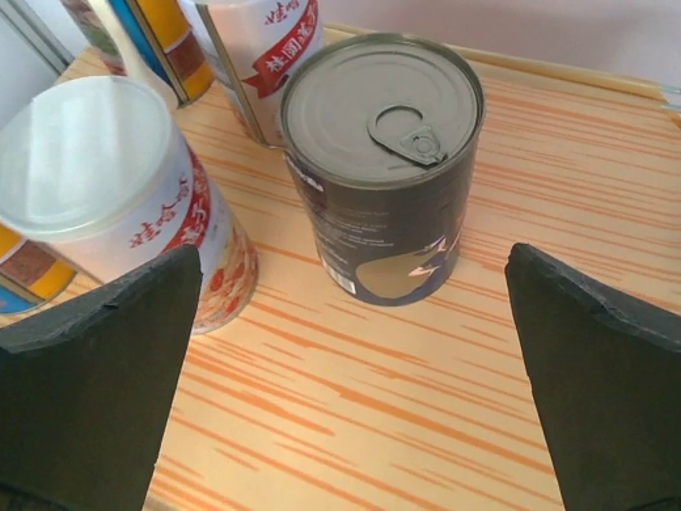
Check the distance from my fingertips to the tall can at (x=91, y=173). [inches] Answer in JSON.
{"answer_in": 3.5}
